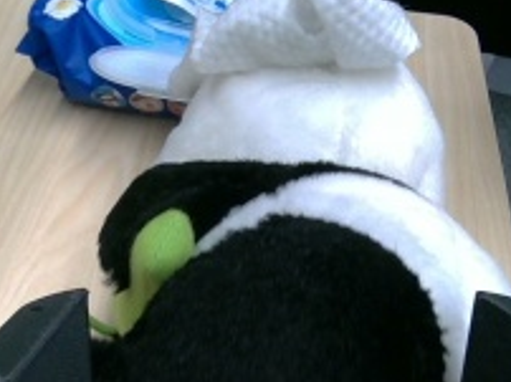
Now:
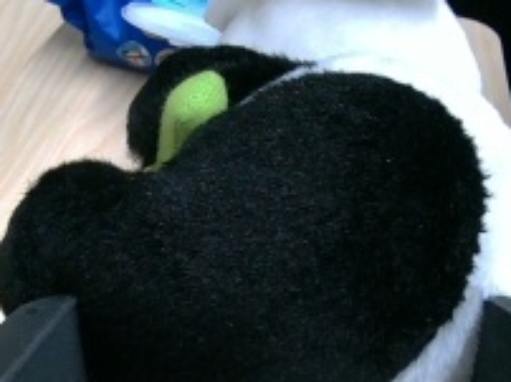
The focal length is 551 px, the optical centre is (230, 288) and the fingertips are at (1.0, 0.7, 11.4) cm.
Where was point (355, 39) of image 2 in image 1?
[316, 124]
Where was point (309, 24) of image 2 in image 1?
[271, 111]
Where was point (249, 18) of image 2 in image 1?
[211, 99]
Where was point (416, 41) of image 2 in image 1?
[375, 122]
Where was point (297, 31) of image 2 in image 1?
[260, 119]
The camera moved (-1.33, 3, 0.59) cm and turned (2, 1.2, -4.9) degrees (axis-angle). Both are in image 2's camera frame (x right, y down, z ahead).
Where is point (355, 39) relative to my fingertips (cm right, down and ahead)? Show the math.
In image 1: (316, 124)
Lens distortion: small
With the camera's turn undone = (316, 124) rotated by (-2, -1.2, 4.9) degrees = (316, 153)
Shift in y = 153 - 39 = 114 px
Pixels from centre = 153 - 288 = -135 px
Depth = (focal length * move down - pixels from centre * move ahead) / shift = (551 * 3 - (-135) * 0.59) / 114 = (1653 - (-79.65)) / 114 = 1732.65 / 114 = 15.2 cm
Right of the camera = (x - centre x) * depth / focal length = (355 - 230) * 15.2 / 551 = 3.4 cm
Down from the camera = (y - centre y) * depth / focal length = (39 - 288) * 15.2 / 551 = -6.9 cm
From the fingertips = (right, down, depth) - fingertips = (3.4, -6.9, 15.2) - (1.0, 0.7, 11.4) = (2.4, -7.6, 3.8) cm
Between the fingers? no
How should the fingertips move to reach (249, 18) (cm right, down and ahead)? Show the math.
In image 1: (211, 99)
Lens distortion: small
With the camera's turn undone = (211, 99) rotated by (-2, -1.2, 4.9) degrees = (215, 119)
Shift in y = 119 - 18 = 101 px
Pixels from centre = 119 - 288 = -169 px
Depth = (focal length * move down - pixels from centre * move ahead) / shift = (551 * 3 - (-169) * 0.59) / 101 = (1653 - (-99.71)) / 101 = 1752.71 / 101 = 17.4 cm
Right of the camera = (x - centre x) * depth / focal length = (249 - 230) * 17.4 / 551 = 0.6 cm
Down from the camera = (y - centre y) * depth / focal length = (18 - 288) * 17.4 / 551 = -8.5 cm
From the fingertips = (right, down, depth) - fingertips = (0.6, -8.5, 17.4) - (1.0, 0.7, 11.4) = (-0.4, -9.2, 6.0) cm
Between the fingers? no
